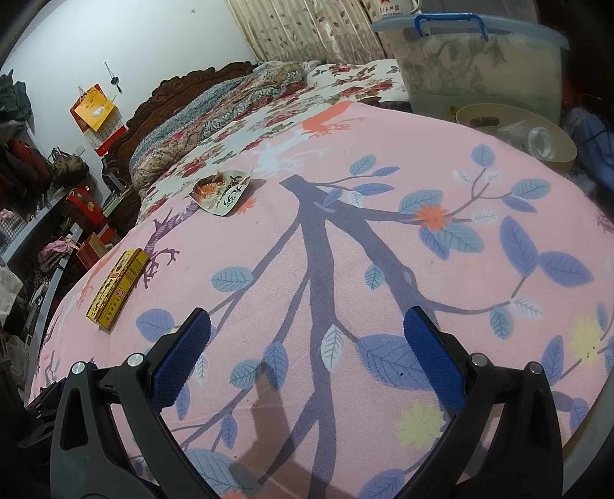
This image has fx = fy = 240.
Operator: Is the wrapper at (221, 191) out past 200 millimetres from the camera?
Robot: yes
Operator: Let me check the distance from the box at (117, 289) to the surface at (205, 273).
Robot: Estimated: 14.8 centimetres.
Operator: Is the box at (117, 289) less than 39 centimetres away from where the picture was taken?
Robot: yes
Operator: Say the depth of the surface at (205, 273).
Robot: The camera is 20.8 centimetres from the surface at (205, 273).
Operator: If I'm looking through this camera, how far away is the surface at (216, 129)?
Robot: I'd estimate 121.9 centimetres.
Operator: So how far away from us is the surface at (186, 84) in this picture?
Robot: 160.4 centimetres.
